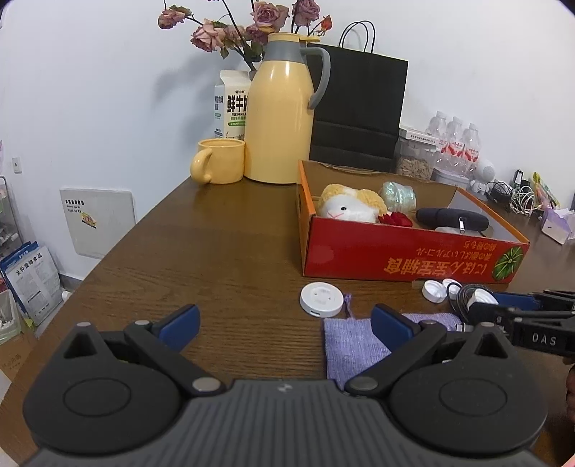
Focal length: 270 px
Operator: Which lies at the greater depth: the point at (322,26) or the point at (313,296)?
Robot: The point at (322,26)
Operator: Say how far the point at (322,26) is from the point at (268,125). Round it.
Robot: 24 cm
Operator: nearer the camera? the point at (354,340) or the point at (459,179)
Robot: The point at (354,340)
Operator: Which is the more faraway one, the point at (365,313) or the point at (114,166)?
Robot: The point at (114,166)
Operator: Camera-to-point at (268,125) range? Round it.
Robot: 48 cm
